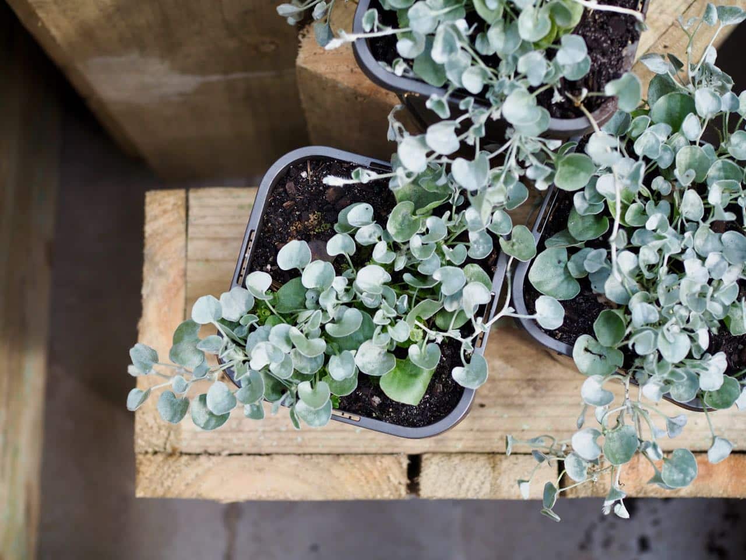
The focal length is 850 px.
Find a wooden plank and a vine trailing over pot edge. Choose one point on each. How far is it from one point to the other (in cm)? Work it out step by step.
Wooden plank: at (273, 476), depth ≈ 50.2 cm
Vine trailing over pot edge: at (342, 318), depth ≈ 41.0 cm
Gap in the image plane ≈ 10.7 cm
Depth gap = 50.2 - 41.0 = 9.2 cm
Distance = √(gap in the image plane² + depth gap²) = √(10.7² + 9.2²) = 14.1 cm
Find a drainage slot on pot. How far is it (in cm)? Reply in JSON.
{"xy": [245, 258], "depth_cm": 43.7}
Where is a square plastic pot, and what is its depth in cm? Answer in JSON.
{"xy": [246, 265], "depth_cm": 43.7}
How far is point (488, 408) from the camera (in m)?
0.50
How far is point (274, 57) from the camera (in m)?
0.59
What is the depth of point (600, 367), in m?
0.41
